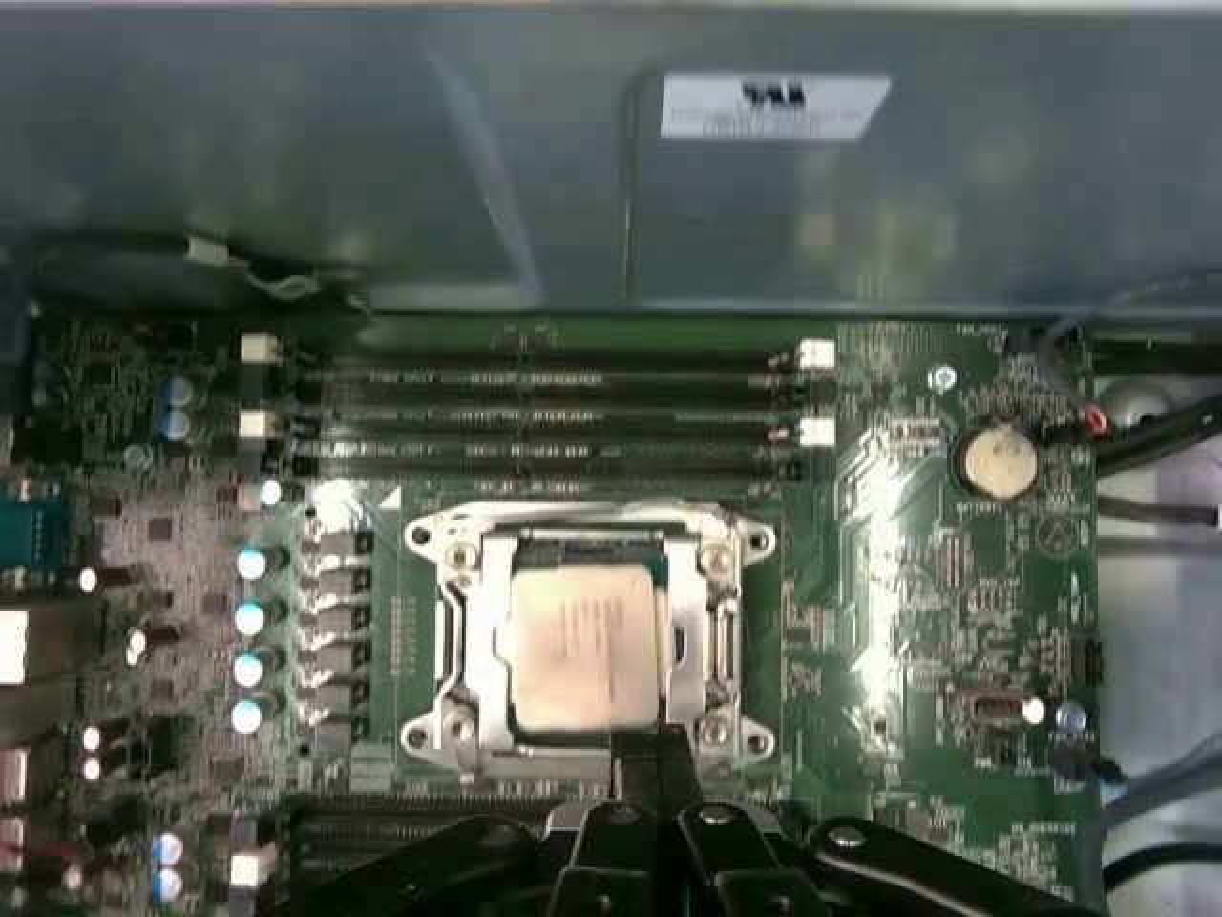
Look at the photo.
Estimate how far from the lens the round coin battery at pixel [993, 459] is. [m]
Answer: Depth: 0.207 m.
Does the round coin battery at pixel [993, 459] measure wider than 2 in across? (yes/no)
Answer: no
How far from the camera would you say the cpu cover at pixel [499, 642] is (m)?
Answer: About 0.204 m.
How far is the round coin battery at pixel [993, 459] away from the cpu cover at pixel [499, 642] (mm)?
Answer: Best guess: 144 mm.
